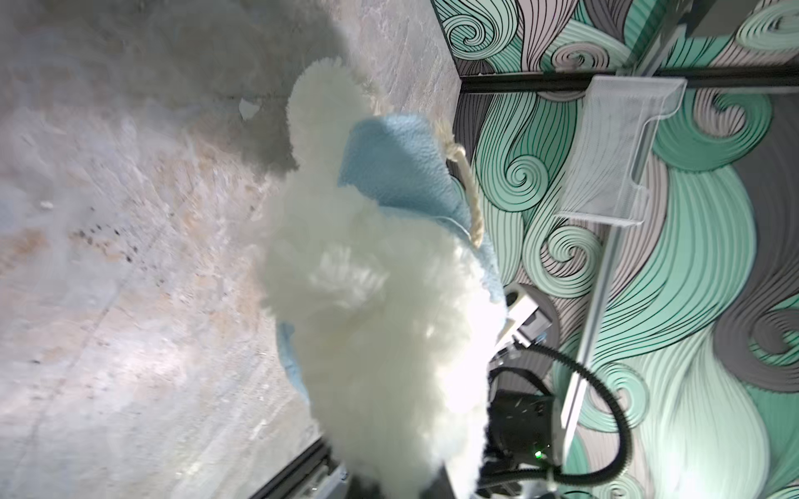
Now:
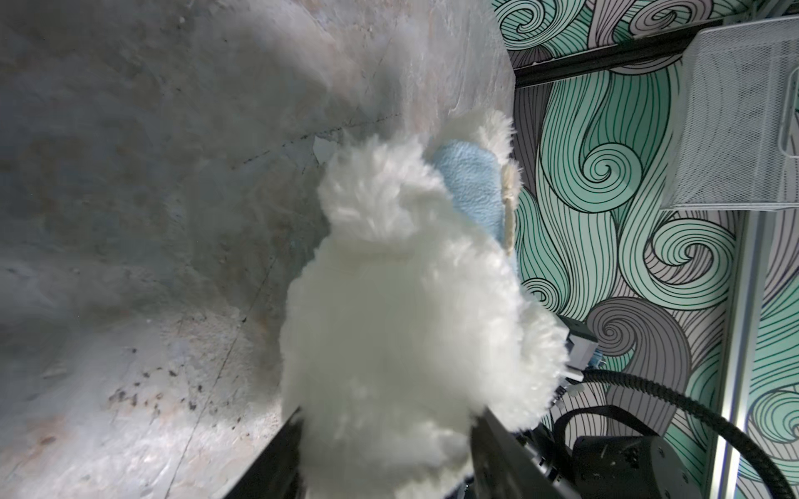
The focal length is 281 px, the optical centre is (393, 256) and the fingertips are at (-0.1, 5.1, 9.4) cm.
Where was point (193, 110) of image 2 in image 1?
[145, 65]
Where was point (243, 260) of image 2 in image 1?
[174, 173]
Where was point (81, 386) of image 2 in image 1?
[56, 218]
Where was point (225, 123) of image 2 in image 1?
[169, 77]
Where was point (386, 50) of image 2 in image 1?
[314, 44]
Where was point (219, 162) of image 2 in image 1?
[162, 103]
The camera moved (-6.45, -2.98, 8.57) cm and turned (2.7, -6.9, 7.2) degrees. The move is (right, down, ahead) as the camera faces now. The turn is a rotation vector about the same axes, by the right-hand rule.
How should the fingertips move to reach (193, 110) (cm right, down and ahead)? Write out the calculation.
Match in image 1: (145, 65)
Lens distortion: small, but non-square pixels can throw off triangulation
Depth ≈ 11.4 cm
Right of the camera ≈ -8.2 cm
Down from the camera ≈ -5.6 cm
From the fingertips = (right, down, depth) - fingertips = (-8.2, -5.6, 11.4) - (-0.1, 5.1, 9.4) = (-8.1, -10.7, 2.0) cm
Between the fingers? no
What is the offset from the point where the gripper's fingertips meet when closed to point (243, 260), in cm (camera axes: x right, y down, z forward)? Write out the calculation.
Match in image 1: (174, 173)
Lens distortion: small, but non-square pixels can throw off triangulation
Depth ≈ 13.7 cm
Right of the camera = (x - centre x) * depth / focal length = (243 - 393) * 13.7 / 281 = -7.3 cm
Down from the camera = (y - centre y) * depth / focal length = (260 - 256) * 13.7 / 281 = 0.2 cm
From the fingertips = (right, down, depth) - fingertips = (-7.3, 0.2, 13.7) - (-0.1, 5.1, 9.4) = (-7.2, -4.9, 4.3) cm
Between the fingers? no
